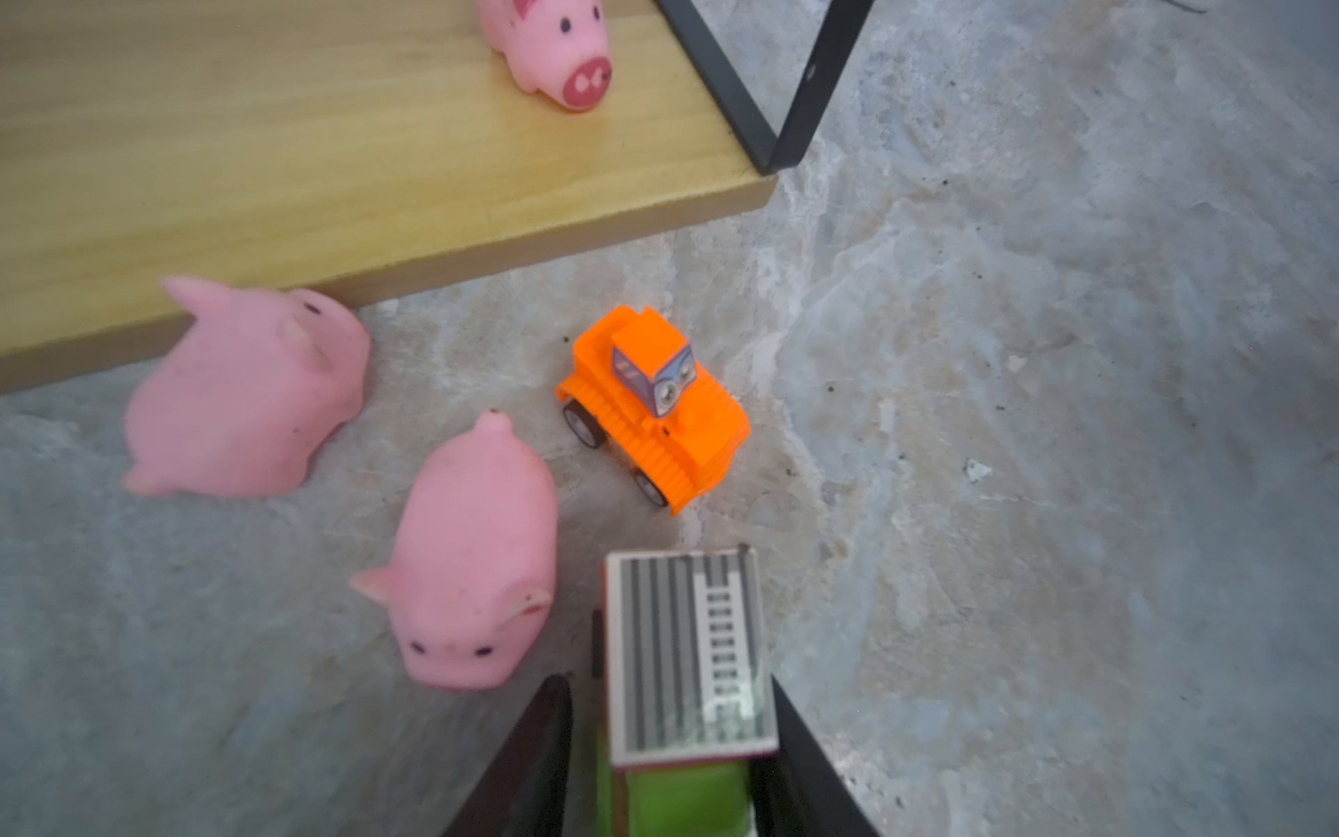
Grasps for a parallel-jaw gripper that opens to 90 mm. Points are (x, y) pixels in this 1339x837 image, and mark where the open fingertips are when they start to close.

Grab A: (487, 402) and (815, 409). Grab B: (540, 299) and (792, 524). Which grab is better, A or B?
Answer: B

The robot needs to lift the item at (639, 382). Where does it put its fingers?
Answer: [[584, 495], [710, 346]]

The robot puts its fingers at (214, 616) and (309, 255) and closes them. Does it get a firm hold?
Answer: Yes

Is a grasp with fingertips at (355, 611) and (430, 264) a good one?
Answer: No

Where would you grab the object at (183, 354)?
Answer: [[234, 571], [326, 285]]

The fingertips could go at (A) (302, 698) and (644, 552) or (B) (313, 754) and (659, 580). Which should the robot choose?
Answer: A

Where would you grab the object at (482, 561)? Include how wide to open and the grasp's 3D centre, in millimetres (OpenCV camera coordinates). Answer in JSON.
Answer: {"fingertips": [[313, 546], [629, 552]], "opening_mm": 66, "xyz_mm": [-40, 25, 103]}

